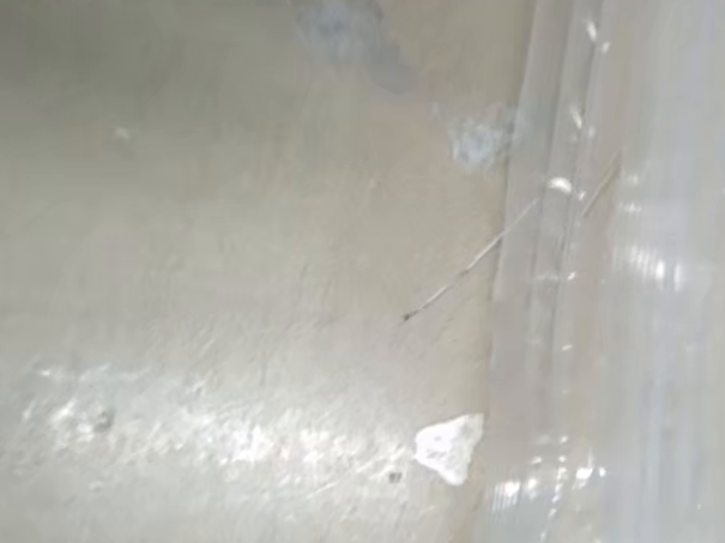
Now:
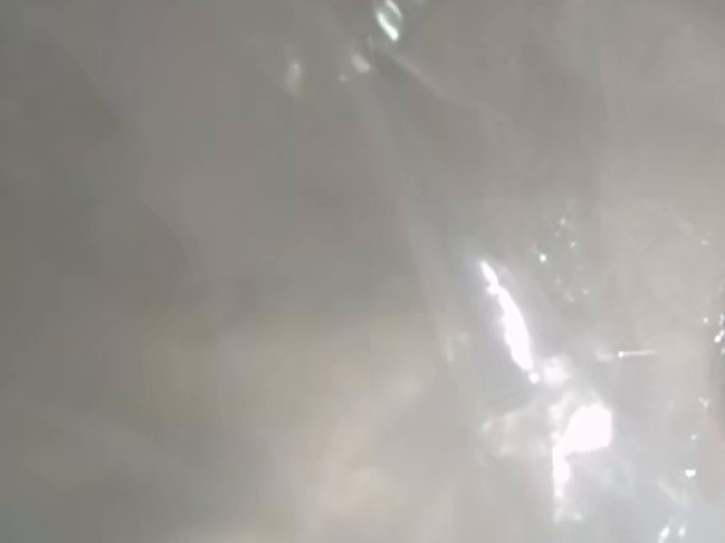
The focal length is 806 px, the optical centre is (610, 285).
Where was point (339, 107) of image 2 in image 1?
out of view
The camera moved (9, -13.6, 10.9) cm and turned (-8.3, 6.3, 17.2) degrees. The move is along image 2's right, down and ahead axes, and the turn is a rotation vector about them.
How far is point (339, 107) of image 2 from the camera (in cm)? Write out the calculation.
Match in image 1: out of view, so can't triangulate
Depth by eye ≈ 10.5 cm
